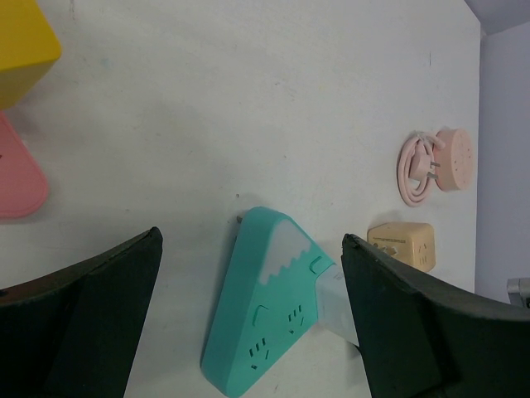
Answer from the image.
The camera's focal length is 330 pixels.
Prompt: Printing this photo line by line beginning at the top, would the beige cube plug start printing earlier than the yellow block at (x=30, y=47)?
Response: no

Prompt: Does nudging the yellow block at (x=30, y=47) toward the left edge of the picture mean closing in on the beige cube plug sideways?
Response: no

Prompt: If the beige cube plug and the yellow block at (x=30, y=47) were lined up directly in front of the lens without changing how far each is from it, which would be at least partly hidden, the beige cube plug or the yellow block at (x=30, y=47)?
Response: the beige cube plug

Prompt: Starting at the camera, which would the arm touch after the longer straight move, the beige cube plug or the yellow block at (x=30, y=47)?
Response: the beige cube plug

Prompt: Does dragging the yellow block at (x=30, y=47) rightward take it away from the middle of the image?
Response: no

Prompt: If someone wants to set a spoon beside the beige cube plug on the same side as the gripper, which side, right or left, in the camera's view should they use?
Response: left

